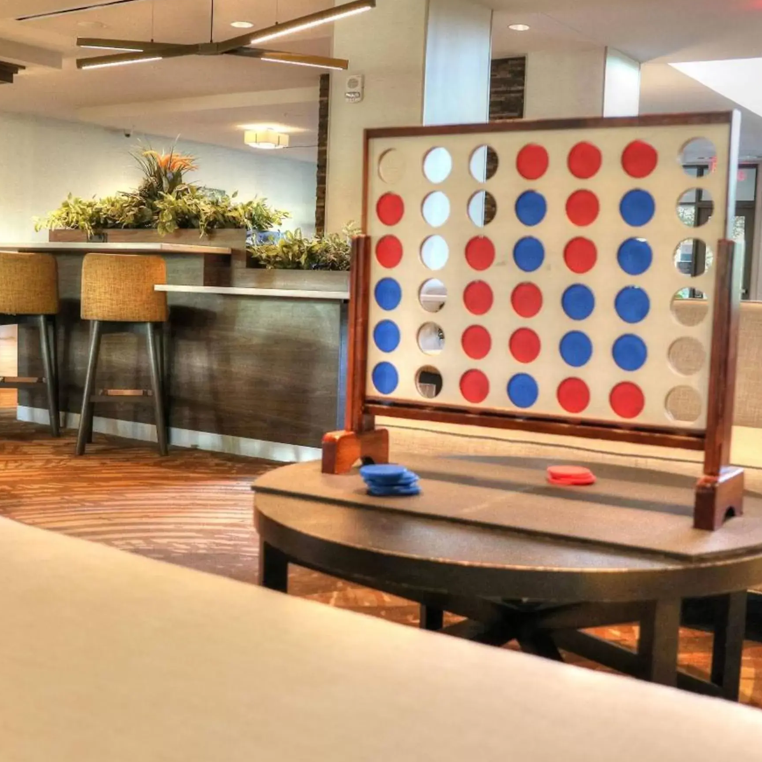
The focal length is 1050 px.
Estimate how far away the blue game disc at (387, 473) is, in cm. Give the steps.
Edge pixels: (360, 474), (414, 474)
Physical size ~ 8.4 cm
Size in the image = 414 - 360 = 54 px
Depth = focal length * physical size / size in the image = 1050 * 8.4 / 54 = 163.3 cm
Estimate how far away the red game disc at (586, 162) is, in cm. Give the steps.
Edge pixels: (583, 141), (583, 179)
Physical size ~ 5.9 cm
Size in the image = 179 - 141 = 38 px
Depth = focal length * physical size / size in the image = 1050 * 5.9 / 38 = 163.0 cm
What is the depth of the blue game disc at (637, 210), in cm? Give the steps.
Edge pixels: (637, 189), (637, 226)
Physical size ~ 5.7 cm
Size in the image = 226 - 189 = 37 px
Depth = focal length * physical size / size in the image = 1050 * 5.7 / 37 = 161.8 cm
